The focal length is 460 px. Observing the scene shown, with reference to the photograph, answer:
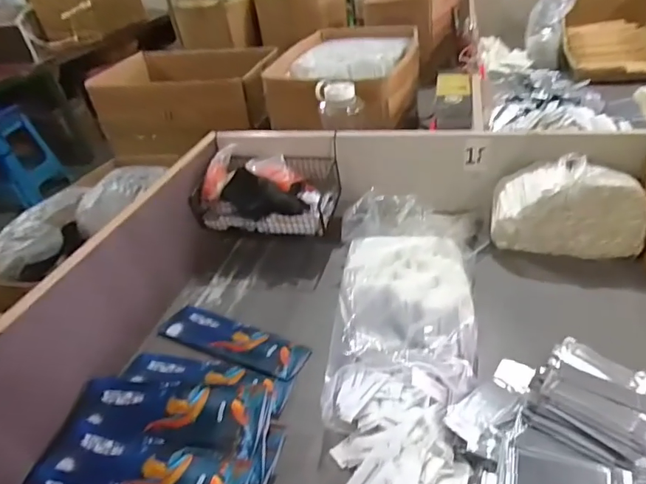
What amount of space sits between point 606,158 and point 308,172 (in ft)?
1.875

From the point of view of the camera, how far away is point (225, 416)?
603 millimetres

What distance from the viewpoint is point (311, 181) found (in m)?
0.962

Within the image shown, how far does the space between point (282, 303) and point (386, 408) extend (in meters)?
0.309

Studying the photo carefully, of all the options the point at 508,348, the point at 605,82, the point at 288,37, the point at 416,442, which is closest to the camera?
the point at 416,442

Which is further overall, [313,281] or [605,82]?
[605,82]

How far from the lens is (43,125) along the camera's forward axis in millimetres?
2481

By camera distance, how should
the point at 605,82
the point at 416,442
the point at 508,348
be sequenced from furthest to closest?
the point at 605,82, the point at 508,348, the point at 416,442

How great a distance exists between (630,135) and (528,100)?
0.573 meters

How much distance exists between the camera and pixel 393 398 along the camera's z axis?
0.608 metres

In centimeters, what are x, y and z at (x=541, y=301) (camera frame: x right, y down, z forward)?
(37.7, 10.3, 75.4)

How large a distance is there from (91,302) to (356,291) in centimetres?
41.8

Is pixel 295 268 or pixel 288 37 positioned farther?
pixel 288 37

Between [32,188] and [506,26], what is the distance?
2484 millimetres

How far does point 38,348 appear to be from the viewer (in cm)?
65.9

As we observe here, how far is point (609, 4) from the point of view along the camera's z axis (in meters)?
1.685

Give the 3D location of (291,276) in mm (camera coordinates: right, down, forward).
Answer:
(-59, 68, 909)

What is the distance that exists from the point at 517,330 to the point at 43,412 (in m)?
0.765

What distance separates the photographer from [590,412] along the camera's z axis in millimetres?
529

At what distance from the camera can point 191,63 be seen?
164.7 cm

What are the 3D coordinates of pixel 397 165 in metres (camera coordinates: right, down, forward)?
(0.154, -0.156, 0.921)

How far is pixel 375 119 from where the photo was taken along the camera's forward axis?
1.044 metres
